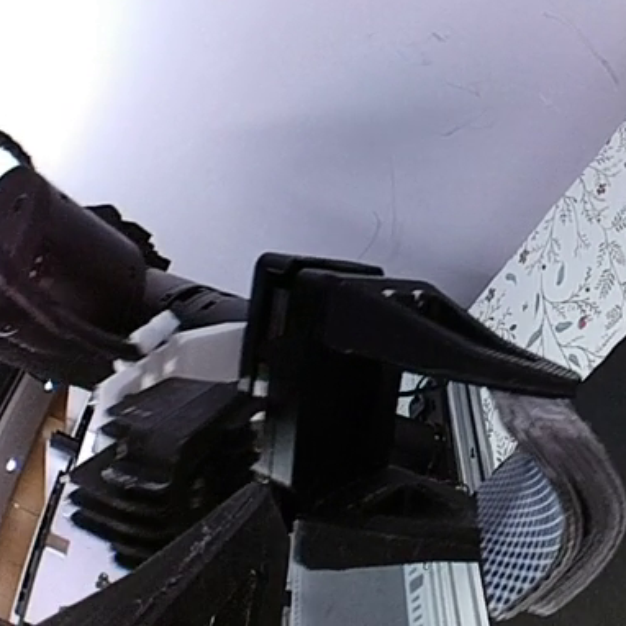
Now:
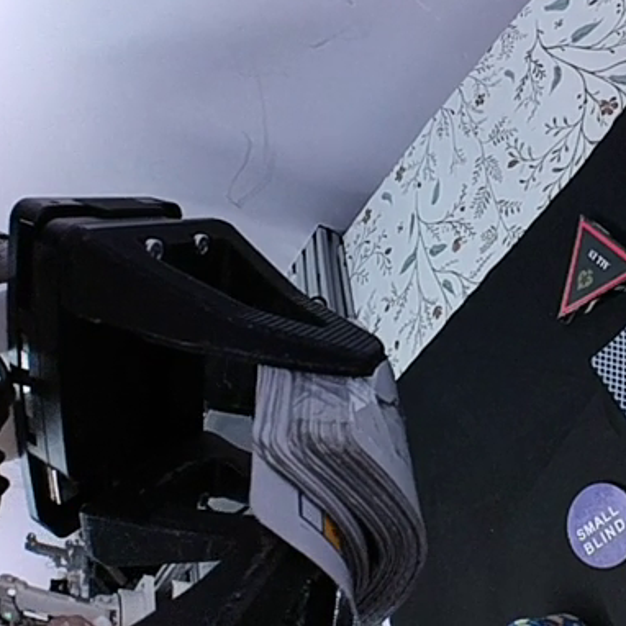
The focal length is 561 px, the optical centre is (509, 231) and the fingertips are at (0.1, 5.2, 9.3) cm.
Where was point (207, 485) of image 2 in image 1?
[397, 510]
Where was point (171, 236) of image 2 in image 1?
[401, 289]
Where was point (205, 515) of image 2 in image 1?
[414, 523]
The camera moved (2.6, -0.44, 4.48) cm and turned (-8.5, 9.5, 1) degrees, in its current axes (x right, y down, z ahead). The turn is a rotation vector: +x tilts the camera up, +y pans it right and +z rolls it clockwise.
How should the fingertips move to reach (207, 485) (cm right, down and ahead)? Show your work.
In image 1: (397, 510)
Lens distortion: too large to triangulate
Depth ≈ 14.7 cm
Right of the camera ≈ -9.6 cm
Down from the camera ≈ 8.0 cm
From the fingertips = (right, down, depth) - fingertips = (-9.6, 8.0, 14.7) - (0.1, 5.2, 9.3) = (-9.7, 2.8, 5.4) cm
Is that point where the fingertips would close? no
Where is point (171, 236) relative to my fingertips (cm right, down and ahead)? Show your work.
In image 1: (401, 289)
Lens distortion: too large to triangulate
Depth ≈ 12.9 cm
Right of the camera ≈ -8.9 cm
Down from the camera ≈ 0.1 cm
From the fingertips = (right, down, depth) - fingertips = (-8.9, 0.1, 12.9) - (0.1, 5.2, 9.3) = (-9.0, -5.1, 3.6) cm
Is that point where the fingertips would close? no
